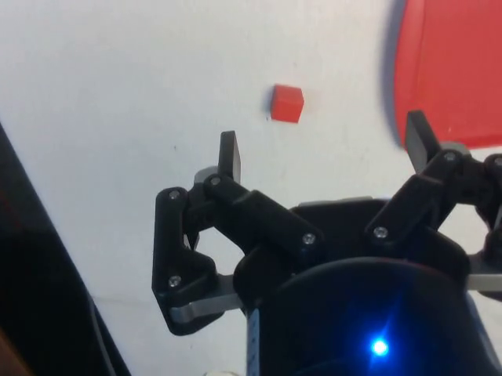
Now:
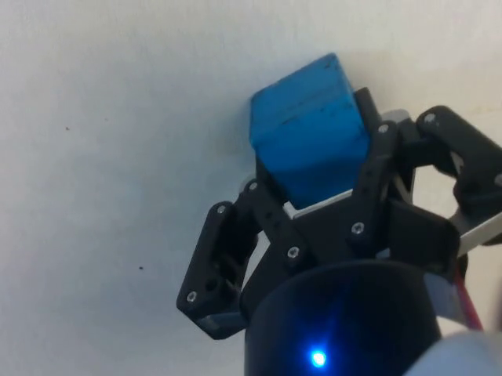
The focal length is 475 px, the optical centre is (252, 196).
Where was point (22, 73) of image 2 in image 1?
out of view
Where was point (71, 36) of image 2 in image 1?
out of view
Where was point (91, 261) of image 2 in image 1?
out of view
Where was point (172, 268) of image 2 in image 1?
out of view
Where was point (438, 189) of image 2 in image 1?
out of view
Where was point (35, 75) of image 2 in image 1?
out of view
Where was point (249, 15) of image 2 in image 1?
out of view
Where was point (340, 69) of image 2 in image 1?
out of view
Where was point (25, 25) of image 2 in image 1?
out of view
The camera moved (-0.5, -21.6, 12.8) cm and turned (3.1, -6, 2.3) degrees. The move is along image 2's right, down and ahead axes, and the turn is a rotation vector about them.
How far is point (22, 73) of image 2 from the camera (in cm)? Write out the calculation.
In image 1: out of view, so can't triangulate
Depth ≈ 25.1 cm
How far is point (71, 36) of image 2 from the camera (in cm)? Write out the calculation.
In image 1: out of view, so can't triangulate
Depth ≈ 24.0 cm
